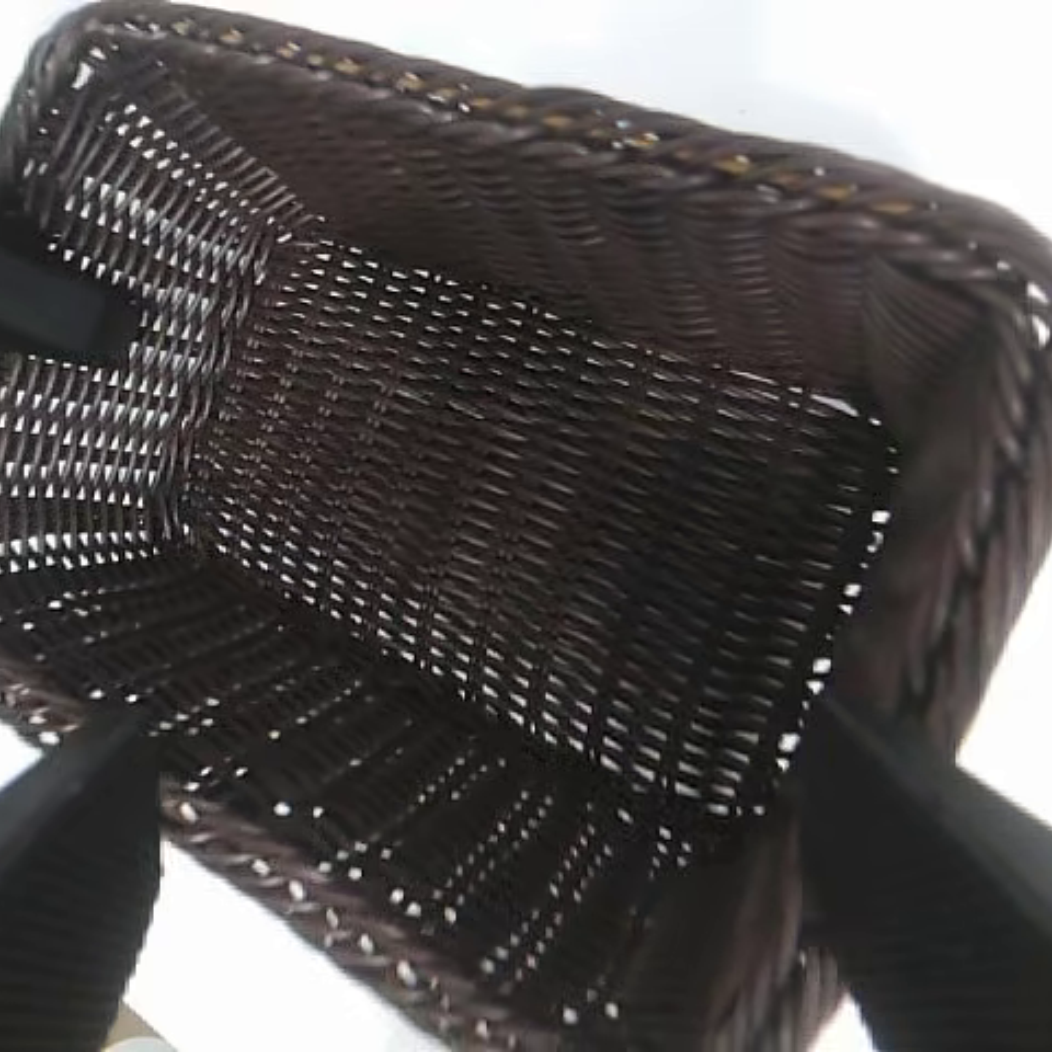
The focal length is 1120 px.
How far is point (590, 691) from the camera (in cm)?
32.8
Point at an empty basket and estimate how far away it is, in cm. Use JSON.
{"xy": [627, 220], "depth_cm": 27.1}
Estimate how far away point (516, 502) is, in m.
0.35
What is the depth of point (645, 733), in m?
0.32
